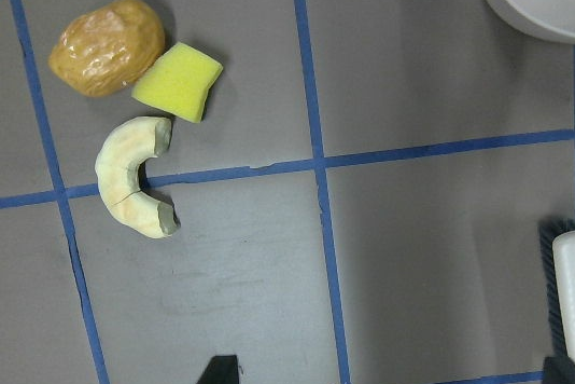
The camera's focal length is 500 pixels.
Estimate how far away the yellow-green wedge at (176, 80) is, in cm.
41.3
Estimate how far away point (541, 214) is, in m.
0.47
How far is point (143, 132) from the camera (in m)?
0.43
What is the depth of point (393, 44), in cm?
43.9
